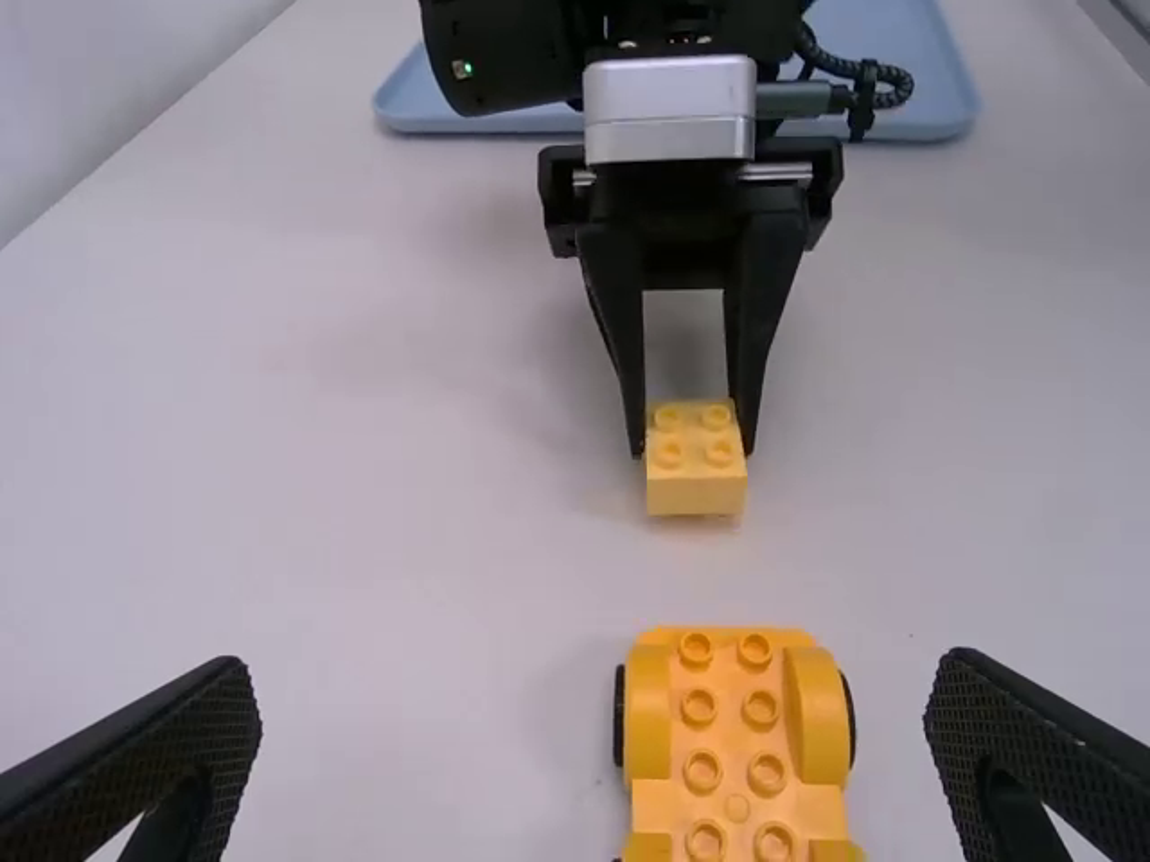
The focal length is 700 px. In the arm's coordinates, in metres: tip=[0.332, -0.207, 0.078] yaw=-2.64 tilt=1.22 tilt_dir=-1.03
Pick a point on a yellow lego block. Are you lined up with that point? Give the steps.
Yellow lego block: at (696, 466)
Going straight down, the gripper lands at: (641, 857)
Error right in the picture ≈ 0.023 m
Error up in the picture ≈ 0.111 m
Picture right, in the arm's axes = (cos(yaw), sin(yaw)) = (cos(-2.64), sin(-2.64)) = (-0.877, -0.481)
Picture up, in the arm's axes = (-sin(yaw), cos(yaw)) = (0.481, -0.877)
Move = error right * picture right + error up * picture up = 0.023 * (-0.877, -0.481) + 0.111 * (0.481, -0.877) = (0.033, -0.108) m
Goal = tip + move = (0.332, -0.207) + (0.033, -0.108) = (0.365, -0.315) m
Length of the move = sqrt(0.033^2 + (-0.108)^2) = 0.113 m
Lined up (within 0.02 m)? 0.113 >= 0.02, so no
